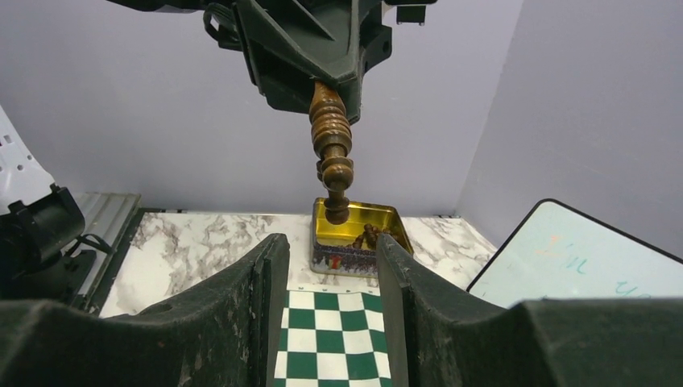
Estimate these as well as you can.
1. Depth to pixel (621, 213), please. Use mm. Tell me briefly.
In this image, the depth of pixel (621, 213) is roughly 524mm.
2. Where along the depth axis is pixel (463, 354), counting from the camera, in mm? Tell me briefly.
From where the picture was taken, pixel (463, 354) is about 49mm away.
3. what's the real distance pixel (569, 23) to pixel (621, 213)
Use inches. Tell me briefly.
The estimated distance from pixel (621, 213) to pixel (569, 23) is 13.7in.
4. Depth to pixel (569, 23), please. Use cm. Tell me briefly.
Measured from the camera, pixel (569, 23) is 61.7cm away.
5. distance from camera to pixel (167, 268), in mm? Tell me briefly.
In this image, the depth of pixel (167, 268) is roughly 530mm.
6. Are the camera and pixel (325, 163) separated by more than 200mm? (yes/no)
no
